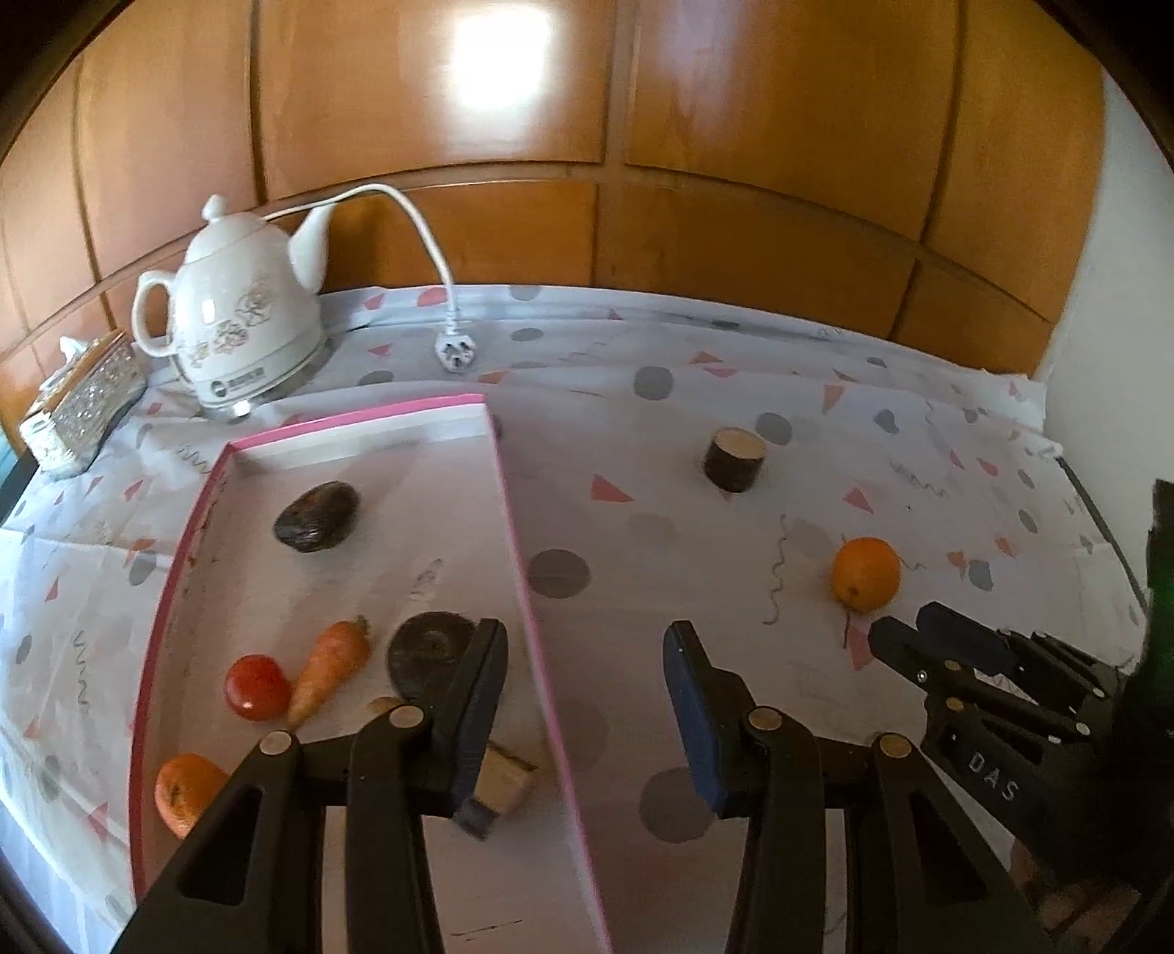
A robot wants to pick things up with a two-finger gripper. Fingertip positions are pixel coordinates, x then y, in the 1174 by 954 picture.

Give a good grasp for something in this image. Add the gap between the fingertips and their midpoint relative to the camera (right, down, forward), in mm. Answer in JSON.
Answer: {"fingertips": [[691, 450], [772, 483]], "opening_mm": 56, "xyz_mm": [94, -28, 271]}

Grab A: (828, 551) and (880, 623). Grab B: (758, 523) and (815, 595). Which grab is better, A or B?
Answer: A

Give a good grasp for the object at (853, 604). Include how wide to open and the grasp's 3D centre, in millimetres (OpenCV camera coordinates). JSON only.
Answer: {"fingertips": [[818, 548], [897, 622]], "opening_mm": 63, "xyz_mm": [149, 40, 209]}

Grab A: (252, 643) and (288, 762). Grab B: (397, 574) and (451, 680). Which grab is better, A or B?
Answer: A

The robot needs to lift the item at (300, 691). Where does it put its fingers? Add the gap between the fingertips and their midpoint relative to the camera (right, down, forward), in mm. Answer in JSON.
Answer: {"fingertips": [[230, 721], [387, 630]], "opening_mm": 88, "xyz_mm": [-116, 70, 154]}

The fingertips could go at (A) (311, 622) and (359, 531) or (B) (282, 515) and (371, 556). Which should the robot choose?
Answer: B

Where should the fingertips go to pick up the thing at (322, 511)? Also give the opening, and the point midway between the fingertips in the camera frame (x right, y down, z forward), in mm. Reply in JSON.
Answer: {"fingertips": [[282, 567], [364, 499]], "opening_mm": 60, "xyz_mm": [-135, 11, 207]}

